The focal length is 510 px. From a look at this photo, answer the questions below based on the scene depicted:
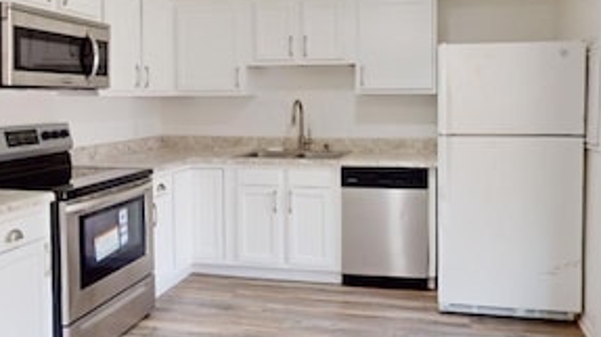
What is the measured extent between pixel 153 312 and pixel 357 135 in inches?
76.4

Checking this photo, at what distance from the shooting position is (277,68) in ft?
13.8

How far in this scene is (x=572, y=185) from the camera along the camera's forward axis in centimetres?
291

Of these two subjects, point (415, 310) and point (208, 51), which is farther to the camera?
point (208, 51)

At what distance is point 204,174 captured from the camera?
153 inches

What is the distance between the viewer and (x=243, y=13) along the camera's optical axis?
3899 millimetres

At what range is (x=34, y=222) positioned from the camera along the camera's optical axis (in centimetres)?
247

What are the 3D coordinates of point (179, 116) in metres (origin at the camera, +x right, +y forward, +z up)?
(-1.01, 4.52, 0.48)

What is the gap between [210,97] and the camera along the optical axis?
14.4ft

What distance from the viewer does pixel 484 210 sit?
308 centimetres

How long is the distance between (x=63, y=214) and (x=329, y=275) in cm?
185

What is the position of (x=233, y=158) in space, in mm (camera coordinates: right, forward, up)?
(-471, 3894, 100)

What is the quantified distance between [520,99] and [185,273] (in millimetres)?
2637

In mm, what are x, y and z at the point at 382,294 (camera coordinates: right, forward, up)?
(579, 3565, -831)

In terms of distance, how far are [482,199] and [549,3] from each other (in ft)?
5.71

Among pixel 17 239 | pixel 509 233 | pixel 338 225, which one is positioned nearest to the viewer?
pixel 17 239

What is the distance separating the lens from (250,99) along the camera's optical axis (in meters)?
4.34

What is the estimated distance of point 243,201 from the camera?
3810 mm

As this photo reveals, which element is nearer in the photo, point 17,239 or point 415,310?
point 17,239

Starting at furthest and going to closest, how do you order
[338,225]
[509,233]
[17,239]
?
[338,225] → [509,233] → [17,239]

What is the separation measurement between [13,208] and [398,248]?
7.50 feet

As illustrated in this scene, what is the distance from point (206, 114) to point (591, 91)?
2.99 metres
